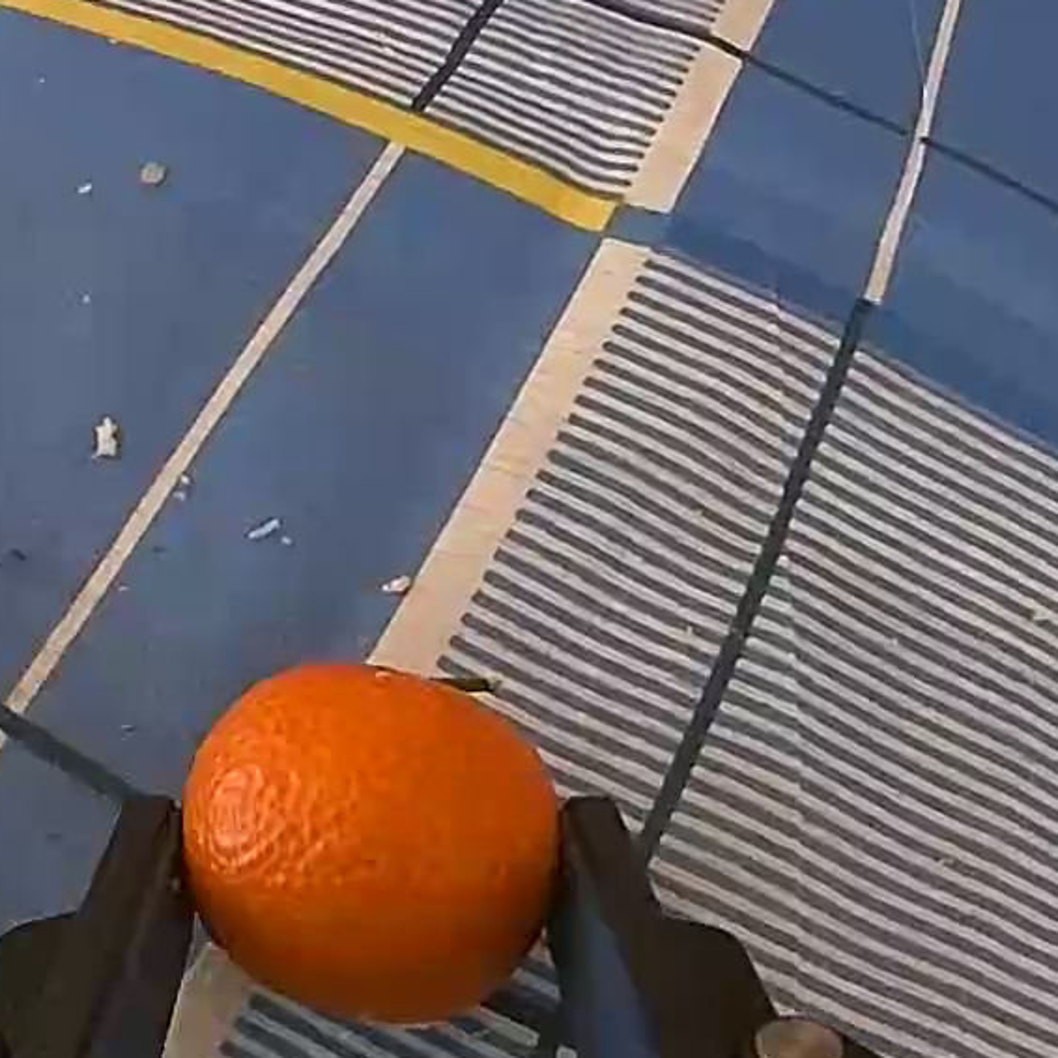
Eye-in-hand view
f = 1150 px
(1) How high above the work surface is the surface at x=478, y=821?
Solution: 3.1cm
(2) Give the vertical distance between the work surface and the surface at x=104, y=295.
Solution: 0.0cm
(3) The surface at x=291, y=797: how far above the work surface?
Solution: 3.2cm
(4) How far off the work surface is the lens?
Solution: 13.7cm
